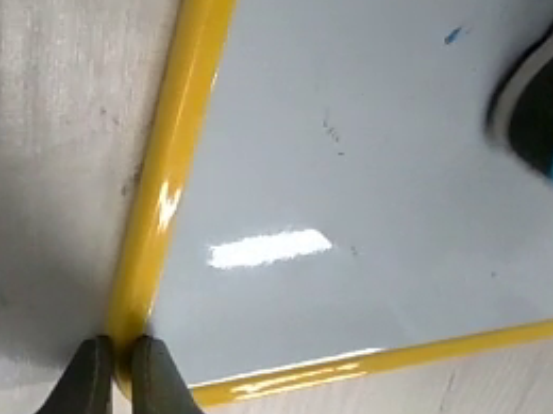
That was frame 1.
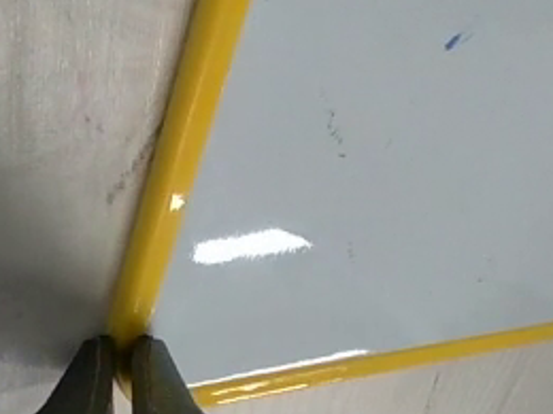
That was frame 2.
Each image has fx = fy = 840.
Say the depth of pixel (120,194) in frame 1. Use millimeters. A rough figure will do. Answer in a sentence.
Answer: The distance from the camera to pixel (120,194) in frame 1 is 132 mm.
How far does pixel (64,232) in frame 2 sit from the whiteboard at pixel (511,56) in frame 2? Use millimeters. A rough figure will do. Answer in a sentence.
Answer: The whiteboard at pixel (511,56) in frame 2 and pixel (64,232) in frame 2 are 90 mm apart.
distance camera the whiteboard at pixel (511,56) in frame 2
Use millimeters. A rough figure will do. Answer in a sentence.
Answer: In camera coordinates, the whiteboard at pixel (511,56) in frame 2 has a depth of 166 mm.
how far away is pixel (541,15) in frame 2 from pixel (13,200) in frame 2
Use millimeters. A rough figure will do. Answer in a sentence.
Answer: The straight-line distance between pixel (13,200) in frame 2 and pixel (541,15) in frame 2 is 103 mm.
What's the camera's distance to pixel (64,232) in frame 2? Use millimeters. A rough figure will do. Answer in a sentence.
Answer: The distance between the lens and pixel (64,232) in frame 2 is 128 mm.
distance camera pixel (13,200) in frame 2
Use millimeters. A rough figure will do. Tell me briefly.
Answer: The scene depth at pixel (13,200) in frame 2 is 119 mm.
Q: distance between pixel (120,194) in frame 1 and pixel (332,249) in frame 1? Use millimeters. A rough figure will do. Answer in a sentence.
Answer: The direct distance between pixel (120,194) in frame 1 and pixel (332,249) in frame 1 works out to 53 mm.
